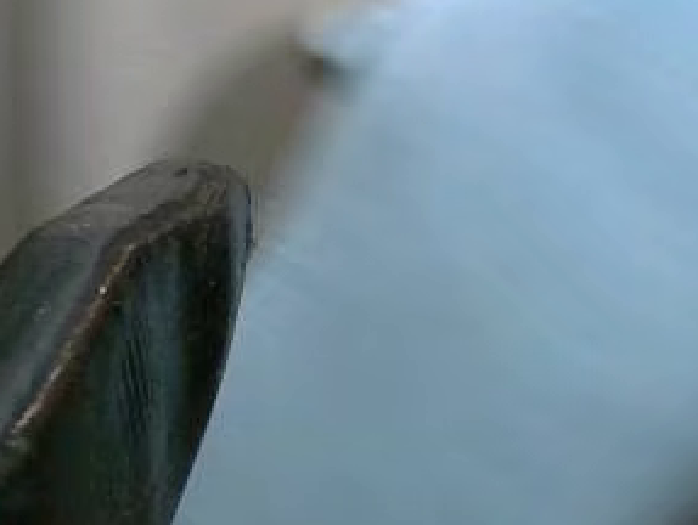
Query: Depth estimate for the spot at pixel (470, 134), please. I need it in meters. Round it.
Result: The depth is 0.46 meters.
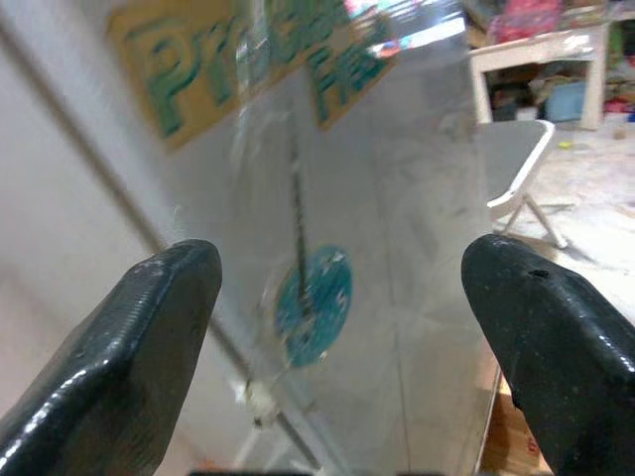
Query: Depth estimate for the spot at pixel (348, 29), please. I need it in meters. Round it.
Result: The depth is 0.26 meters.
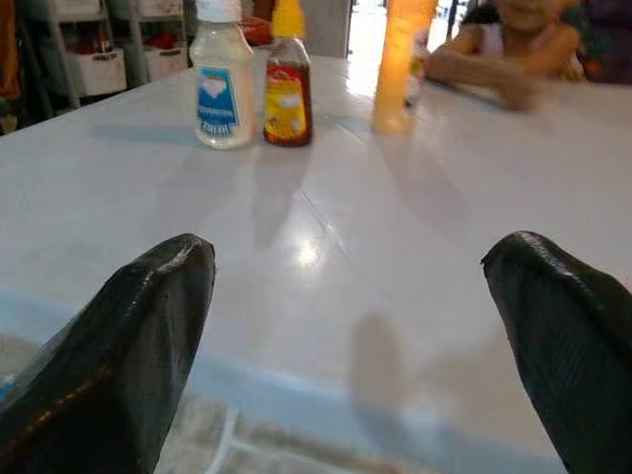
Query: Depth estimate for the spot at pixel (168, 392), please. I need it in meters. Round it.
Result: The depth is 0.08 meters.
